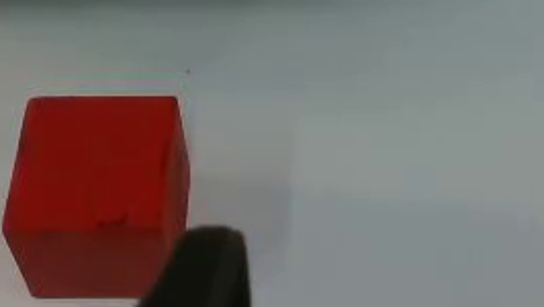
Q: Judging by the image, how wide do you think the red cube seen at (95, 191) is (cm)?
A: roughly 5.8 cm
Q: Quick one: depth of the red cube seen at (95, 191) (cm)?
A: roughly 38.3 cm
